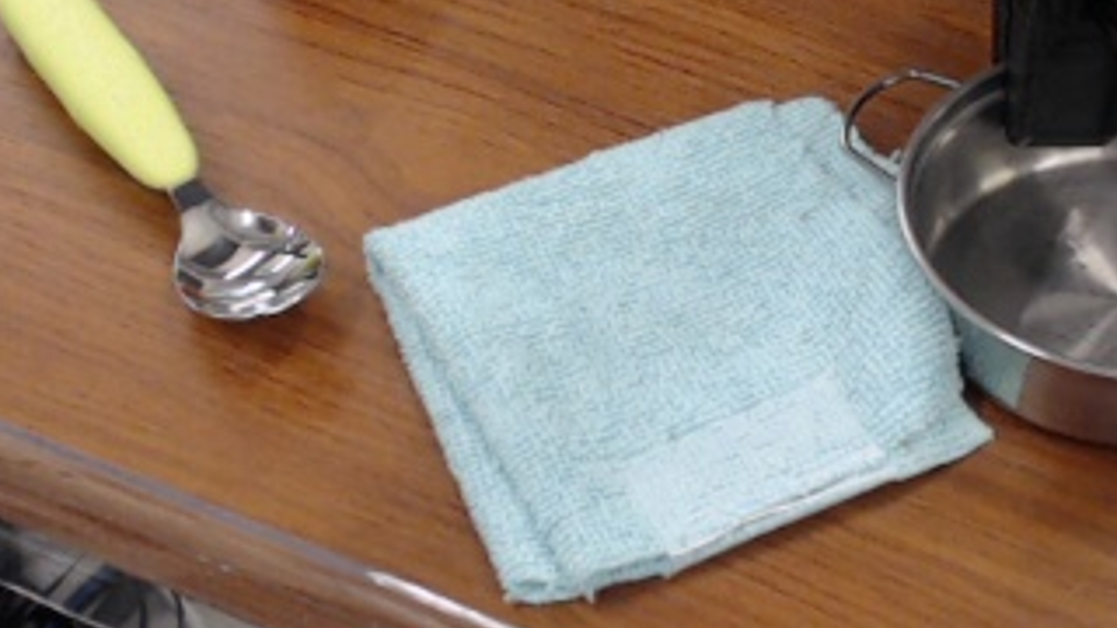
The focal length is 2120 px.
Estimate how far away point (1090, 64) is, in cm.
46.0
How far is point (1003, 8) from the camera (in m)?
0.47
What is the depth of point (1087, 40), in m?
0.46
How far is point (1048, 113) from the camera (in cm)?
45.8
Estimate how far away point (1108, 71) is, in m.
0.46
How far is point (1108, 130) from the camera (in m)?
0.47
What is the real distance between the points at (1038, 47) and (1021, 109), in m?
0.02
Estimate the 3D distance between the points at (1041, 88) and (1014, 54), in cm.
2.3
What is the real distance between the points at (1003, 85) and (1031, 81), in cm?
2.3
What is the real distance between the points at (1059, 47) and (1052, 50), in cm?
0.2
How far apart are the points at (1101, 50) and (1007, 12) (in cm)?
2.4
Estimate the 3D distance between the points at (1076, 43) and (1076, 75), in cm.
0.7
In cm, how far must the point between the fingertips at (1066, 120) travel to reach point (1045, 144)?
1.4
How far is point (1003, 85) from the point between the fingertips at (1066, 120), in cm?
1.6
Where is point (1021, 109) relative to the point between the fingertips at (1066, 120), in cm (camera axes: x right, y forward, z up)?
-1.2, -1.1, 0.2
